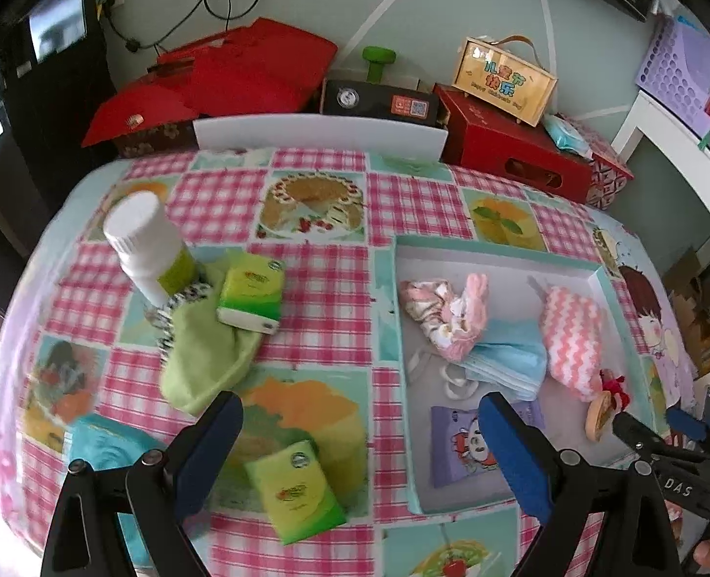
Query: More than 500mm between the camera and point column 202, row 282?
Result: no
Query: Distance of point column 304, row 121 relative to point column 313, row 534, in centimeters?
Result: 48cm
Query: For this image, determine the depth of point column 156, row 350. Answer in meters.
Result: 0.22m
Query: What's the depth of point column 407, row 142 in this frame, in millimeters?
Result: 421mm
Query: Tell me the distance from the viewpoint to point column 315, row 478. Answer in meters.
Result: 0.16m
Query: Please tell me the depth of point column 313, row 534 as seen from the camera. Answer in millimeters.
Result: 141mm
